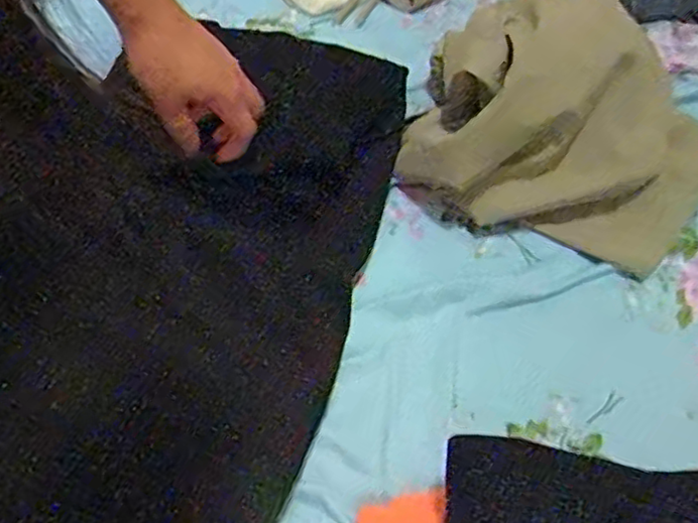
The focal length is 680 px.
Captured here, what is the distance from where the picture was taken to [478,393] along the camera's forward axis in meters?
0.47

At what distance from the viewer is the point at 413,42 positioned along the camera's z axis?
23.80 inches

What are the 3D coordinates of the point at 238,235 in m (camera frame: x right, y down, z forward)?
(-0.080, -0.019, 0.492)

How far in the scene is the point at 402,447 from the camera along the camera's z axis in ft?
1.48

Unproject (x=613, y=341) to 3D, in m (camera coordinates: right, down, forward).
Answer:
(0.194, 0.058, 0.494)

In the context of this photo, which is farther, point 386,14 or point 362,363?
point 386,14

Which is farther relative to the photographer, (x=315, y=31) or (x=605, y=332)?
(x=315, y=31)

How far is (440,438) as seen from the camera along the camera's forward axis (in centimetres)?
45.7

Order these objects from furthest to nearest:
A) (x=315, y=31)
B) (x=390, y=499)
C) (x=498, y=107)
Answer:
(x=315, y=31) > (x=498, y=107) > (x=390, y=499)

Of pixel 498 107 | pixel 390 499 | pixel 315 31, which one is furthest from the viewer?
pixel 315 31

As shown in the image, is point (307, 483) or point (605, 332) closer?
point (307, 483)

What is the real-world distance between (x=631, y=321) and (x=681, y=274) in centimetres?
5.6

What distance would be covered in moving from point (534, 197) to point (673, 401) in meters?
0.17

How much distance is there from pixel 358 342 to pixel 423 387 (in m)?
0.06

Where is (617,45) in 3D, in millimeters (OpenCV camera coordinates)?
(194, -156, 481)

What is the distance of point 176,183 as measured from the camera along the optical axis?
1.565 feet

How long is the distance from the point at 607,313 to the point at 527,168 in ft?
0.41

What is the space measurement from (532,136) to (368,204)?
0.13 m

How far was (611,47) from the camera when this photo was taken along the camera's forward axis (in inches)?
18.90

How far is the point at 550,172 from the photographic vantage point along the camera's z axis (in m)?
0.49

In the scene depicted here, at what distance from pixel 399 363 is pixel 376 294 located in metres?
0.05

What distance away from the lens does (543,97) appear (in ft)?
1.56

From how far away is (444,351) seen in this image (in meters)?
0.49
